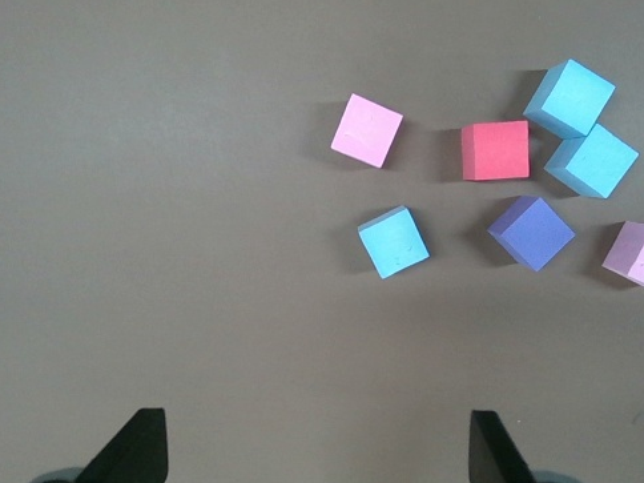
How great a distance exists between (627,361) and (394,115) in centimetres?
43.9

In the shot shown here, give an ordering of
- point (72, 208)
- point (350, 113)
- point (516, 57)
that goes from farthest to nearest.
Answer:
1. point (72, 208)
2. point (516, 57)
3. point (350, 113)

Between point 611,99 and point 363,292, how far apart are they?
38.0 cm

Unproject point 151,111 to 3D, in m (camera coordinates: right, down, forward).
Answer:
(-0.203, -0.156, 0.626)

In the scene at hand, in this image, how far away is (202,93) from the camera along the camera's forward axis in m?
0.62

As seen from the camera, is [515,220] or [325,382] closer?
[515,220]

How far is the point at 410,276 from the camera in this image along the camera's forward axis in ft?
2.09

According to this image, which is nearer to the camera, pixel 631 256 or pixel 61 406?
pixel 631 256

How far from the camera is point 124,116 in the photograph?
628 millimetres

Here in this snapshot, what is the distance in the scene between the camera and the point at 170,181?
2.087 ft

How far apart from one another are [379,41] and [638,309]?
0.47m

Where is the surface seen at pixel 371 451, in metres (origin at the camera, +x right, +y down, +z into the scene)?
(0.066, 0.276, 0.671)

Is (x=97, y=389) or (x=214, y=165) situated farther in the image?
(x=97, y=389)

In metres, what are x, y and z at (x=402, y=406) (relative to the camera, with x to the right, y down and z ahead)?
(0.104, 0.214, 0.661)

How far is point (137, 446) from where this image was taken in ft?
0.43

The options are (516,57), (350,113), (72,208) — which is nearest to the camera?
(350,113)

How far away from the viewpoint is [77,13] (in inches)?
24.23

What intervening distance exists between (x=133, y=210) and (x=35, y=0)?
0.27 meters

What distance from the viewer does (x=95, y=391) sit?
2.215 ft

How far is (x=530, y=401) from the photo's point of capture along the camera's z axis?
0.65m

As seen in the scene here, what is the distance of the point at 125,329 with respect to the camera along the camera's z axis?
0.66 metres

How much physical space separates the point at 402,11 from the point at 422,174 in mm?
192

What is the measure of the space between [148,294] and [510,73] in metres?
0.52
